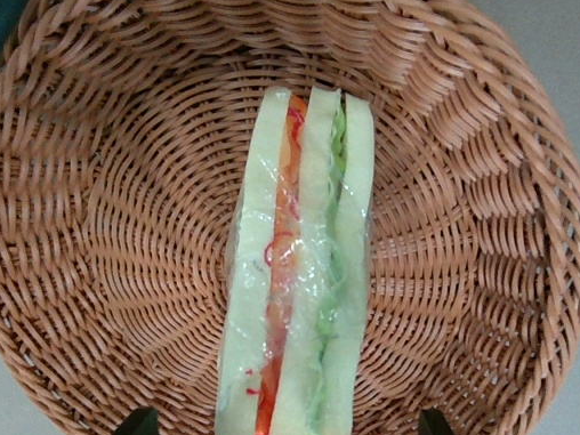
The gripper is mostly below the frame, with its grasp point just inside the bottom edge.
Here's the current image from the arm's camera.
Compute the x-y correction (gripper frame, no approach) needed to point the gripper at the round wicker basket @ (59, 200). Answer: Shift 12.9 cm left and 7.9 cm up.
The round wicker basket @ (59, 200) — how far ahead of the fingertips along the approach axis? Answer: Approx. 8.6 cm.
